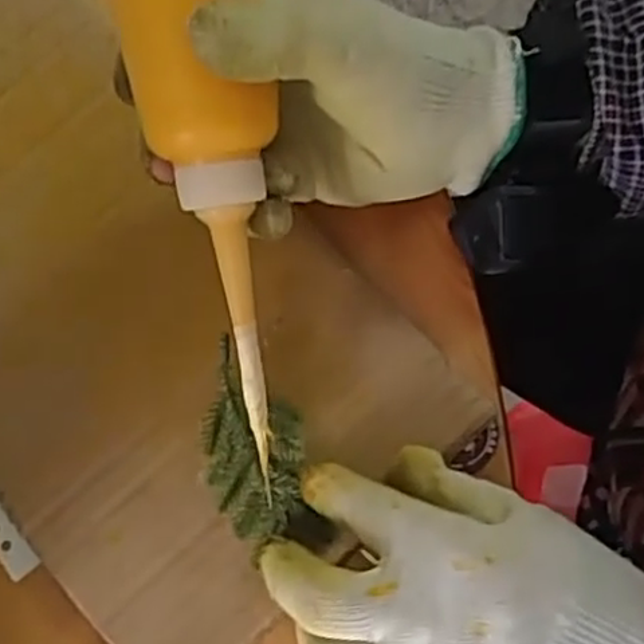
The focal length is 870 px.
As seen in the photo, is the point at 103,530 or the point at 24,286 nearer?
the point at 103,530

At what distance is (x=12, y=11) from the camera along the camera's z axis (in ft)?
1.320

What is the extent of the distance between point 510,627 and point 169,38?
20.6 centimetres

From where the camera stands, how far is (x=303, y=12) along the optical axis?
282 millimetres

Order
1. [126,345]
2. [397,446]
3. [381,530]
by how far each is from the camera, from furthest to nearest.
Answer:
[126,345], [397,446], [381,530]

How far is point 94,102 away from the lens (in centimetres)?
38.7

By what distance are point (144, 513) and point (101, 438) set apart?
1.42 inches

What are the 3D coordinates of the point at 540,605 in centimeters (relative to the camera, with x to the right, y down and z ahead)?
(6.7, 8.7, 25.8)

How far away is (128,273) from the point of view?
1.216ft

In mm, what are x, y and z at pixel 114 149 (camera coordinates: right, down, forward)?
(-89, -73, 381)

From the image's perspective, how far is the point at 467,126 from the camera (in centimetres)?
31.3

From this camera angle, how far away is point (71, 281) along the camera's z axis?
0.372m

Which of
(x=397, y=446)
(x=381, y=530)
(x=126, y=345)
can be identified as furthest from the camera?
(x=126, y=345)

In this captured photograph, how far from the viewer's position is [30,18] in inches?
15.79

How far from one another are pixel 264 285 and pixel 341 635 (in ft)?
0.468

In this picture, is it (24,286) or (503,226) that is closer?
(503,226)

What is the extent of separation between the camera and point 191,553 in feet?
1.088

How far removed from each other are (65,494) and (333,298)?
0.431 ft

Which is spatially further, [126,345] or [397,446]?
[126,345]

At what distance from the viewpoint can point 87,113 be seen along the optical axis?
1.268ft

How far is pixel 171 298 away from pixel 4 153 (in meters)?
0.100

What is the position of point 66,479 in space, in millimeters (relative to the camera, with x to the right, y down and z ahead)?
(-101, 63, 347)

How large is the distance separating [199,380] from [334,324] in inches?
2.36
